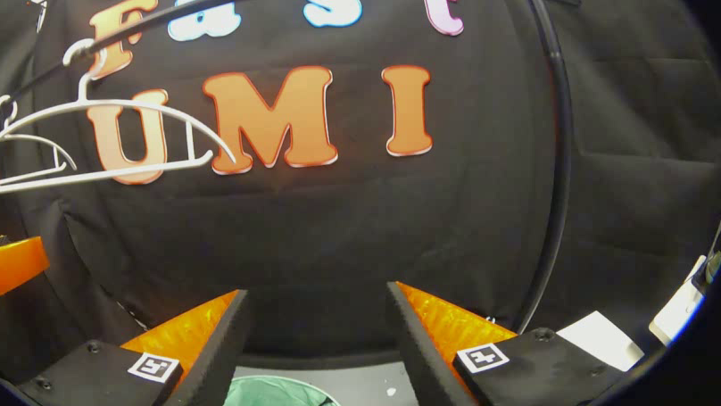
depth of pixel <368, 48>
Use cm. 76.5 cm
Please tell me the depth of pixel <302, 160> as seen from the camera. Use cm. 79.8 cm
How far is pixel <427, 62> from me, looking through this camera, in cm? 82.8 cm
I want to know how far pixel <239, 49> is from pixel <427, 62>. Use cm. 60.5 cm
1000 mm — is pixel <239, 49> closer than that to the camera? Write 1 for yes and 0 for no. 1
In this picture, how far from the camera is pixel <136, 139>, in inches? 25.2 in
